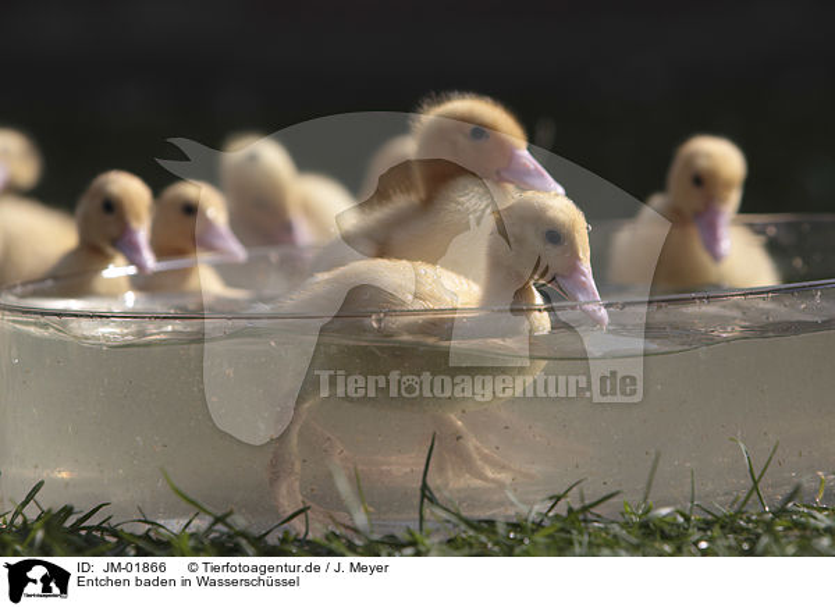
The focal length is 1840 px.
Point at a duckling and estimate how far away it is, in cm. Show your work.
Position in the image: (429, 287)
Edge pixels: (270, 462), (585, 231)
Size in pixels = sqrt((585 - 270)^2 + (462 - 231)^2) = 391 px
Real size: about 14.5 cm
Distance from the camera = focal length * real size / size in pixels = 1840 * 14.5 / 391 = 68.2 cm
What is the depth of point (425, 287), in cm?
68.2
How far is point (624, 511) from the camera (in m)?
0.67
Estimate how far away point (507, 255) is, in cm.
69.7
